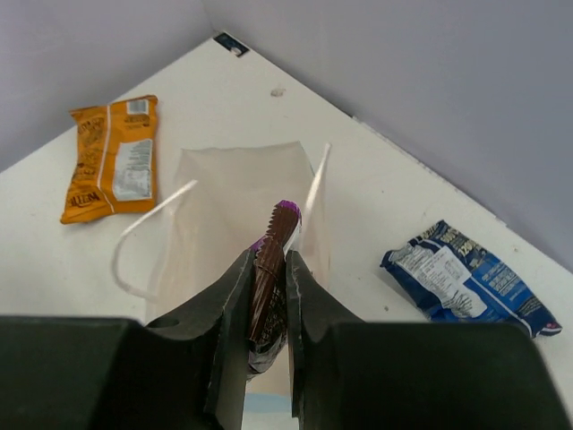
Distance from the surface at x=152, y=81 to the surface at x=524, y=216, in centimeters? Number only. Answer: 77.0
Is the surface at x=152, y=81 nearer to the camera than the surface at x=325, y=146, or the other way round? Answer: surface at x=325, y=146
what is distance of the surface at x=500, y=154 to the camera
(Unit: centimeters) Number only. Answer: 45.7
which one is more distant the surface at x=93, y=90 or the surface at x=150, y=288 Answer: surface at x=93, y=90
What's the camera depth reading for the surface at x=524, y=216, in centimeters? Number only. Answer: 49.2
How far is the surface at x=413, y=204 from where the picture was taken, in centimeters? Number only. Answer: 55.4
